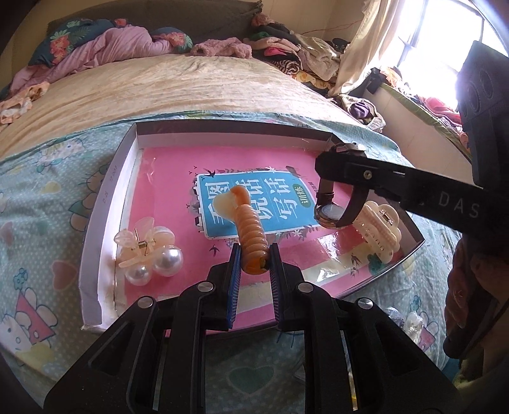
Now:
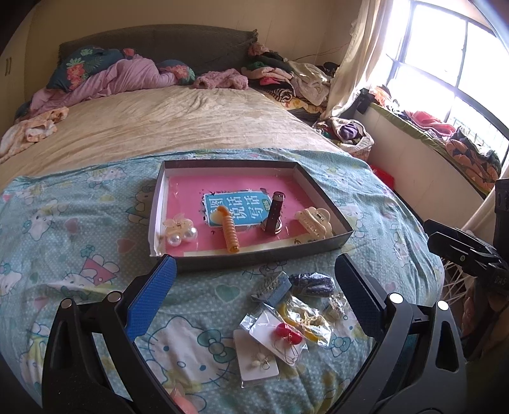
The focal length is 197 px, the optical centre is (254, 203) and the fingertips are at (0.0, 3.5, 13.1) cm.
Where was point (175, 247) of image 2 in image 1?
[141, 288]
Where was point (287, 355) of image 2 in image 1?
out of view
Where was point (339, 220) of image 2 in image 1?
[403, 223]
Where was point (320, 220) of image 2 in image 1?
[389, 224]
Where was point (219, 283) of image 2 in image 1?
[235, 366]
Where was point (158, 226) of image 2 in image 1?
[110, 242]
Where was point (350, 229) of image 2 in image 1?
[421, 238]
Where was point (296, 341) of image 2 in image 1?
out of view
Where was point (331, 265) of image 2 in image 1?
[394, 290]
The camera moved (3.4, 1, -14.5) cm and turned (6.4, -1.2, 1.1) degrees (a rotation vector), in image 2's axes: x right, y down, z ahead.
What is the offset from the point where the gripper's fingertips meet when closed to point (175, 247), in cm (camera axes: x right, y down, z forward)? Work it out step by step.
Match in image 1: (141, 288)
Lens distortion: too large to triangulate
Depth by eye: about 25.0 cm
Right of the camera: about -10.9 cm
Down from the camera: about 6.1 cm
From the fingertips = (right, down, depth) - fingertips = (-10.9, 6.1, 25.0) - (0.0, 3.5, 13.1) = (-10.9, 2.6, 11.9) cm
Between the fingers? no
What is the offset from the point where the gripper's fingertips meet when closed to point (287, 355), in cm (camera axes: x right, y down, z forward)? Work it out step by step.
Match in image 1: out of view, so can't triangulate
Depth by eye: about 16.3 cm
Right of the camera: about 3.5 cm
Down from the camera: about 16.5 cm
From the fingertips = (right, down, depth) - fingertips = (3.5, 16.5, 16.3) - (0.0, 3.5, 13.1) = (3.5, 13.0, 3.2) cm
Between the fingers? no
